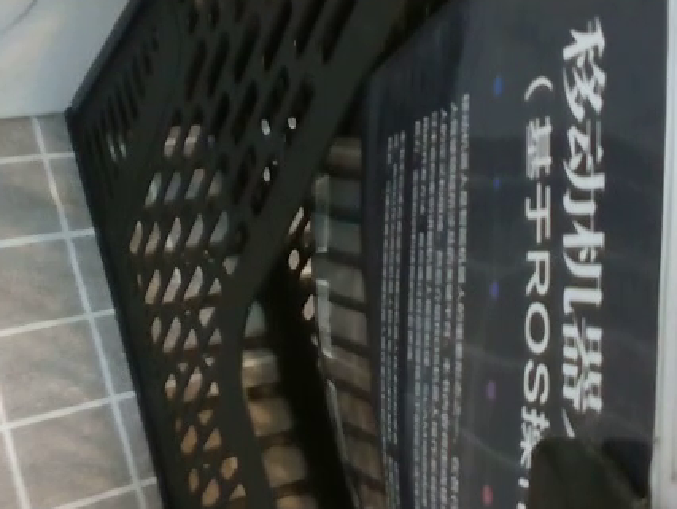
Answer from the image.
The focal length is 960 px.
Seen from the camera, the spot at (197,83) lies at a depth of 36 cm.
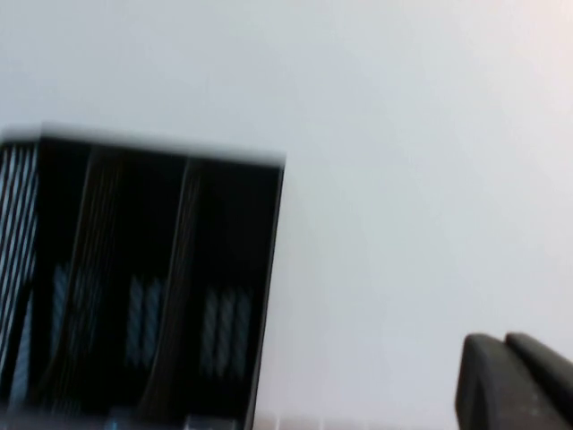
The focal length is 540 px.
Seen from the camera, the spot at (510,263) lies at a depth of 62 cm.
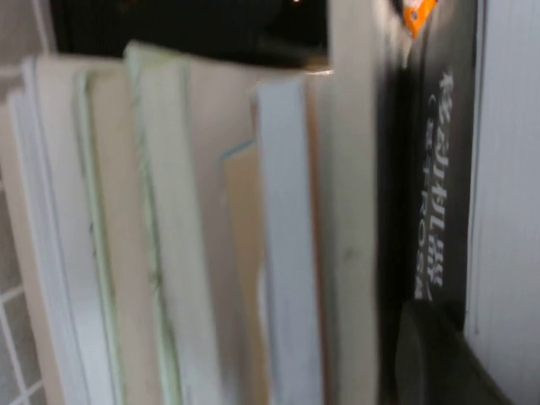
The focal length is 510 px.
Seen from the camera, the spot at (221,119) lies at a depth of 18 cm.
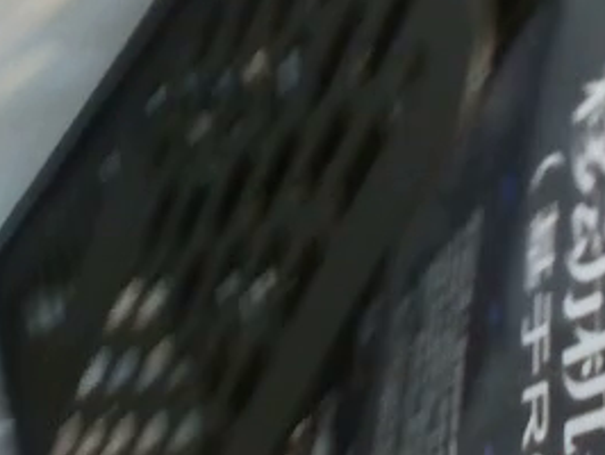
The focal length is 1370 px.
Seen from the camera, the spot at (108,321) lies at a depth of 42 cm.
